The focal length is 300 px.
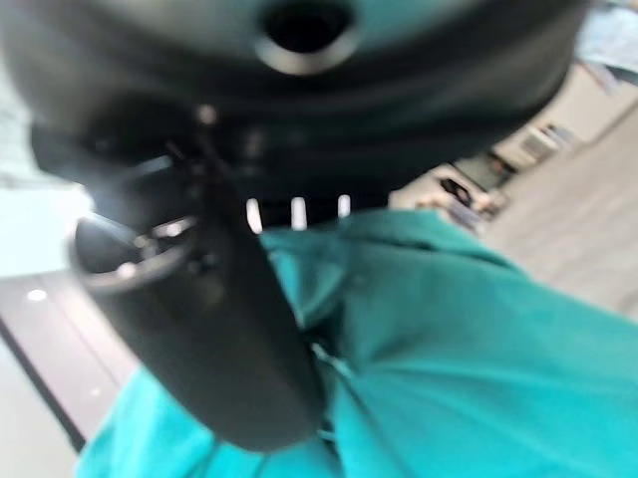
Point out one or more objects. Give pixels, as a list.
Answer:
- teal cloth (469, 358)

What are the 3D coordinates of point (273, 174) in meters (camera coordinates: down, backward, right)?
(-0.018, -0.071, -0.010)

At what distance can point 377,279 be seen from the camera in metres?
0.082

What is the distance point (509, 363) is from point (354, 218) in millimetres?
54

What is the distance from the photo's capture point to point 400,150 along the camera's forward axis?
0.066 m

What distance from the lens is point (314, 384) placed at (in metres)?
0.072

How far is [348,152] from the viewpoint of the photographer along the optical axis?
66mm

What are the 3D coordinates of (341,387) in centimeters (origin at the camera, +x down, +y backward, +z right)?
(3.4, -7.3, 0.6)

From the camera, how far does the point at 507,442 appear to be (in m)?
0.068

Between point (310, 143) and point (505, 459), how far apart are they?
0.269ft

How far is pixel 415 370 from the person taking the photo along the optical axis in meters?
0.072

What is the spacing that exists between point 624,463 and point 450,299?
0.047 meters

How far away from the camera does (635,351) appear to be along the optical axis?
7.1cm

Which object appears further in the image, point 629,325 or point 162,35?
point 629,325

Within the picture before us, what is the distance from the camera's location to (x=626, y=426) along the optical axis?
63 millimetres

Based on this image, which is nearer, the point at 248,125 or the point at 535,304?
the point at 248,125

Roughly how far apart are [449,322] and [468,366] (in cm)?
1.1
